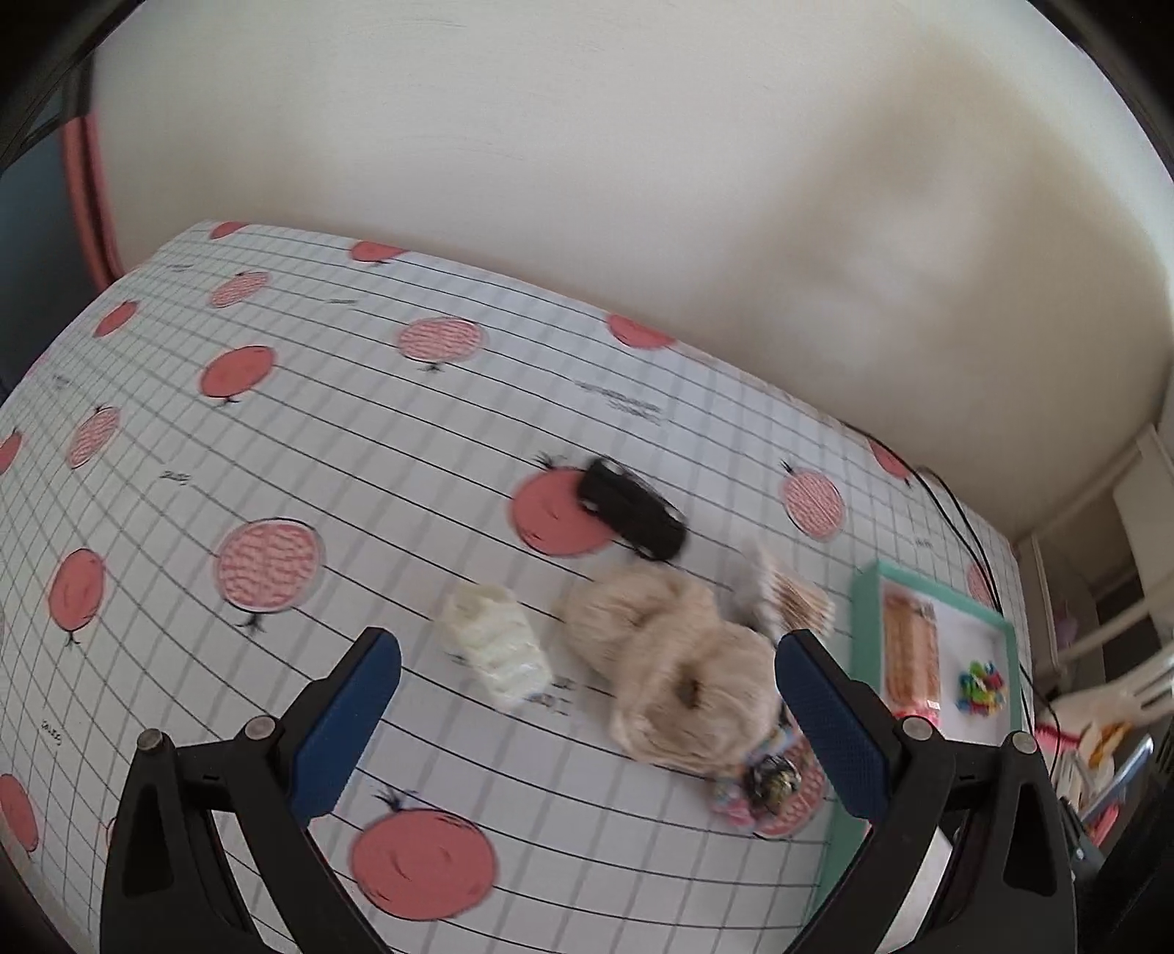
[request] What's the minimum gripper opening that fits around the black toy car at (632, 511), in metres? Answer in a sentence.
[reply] From the image, the width of the black toy car at (632, 511) is estimated at 0.036 metres.
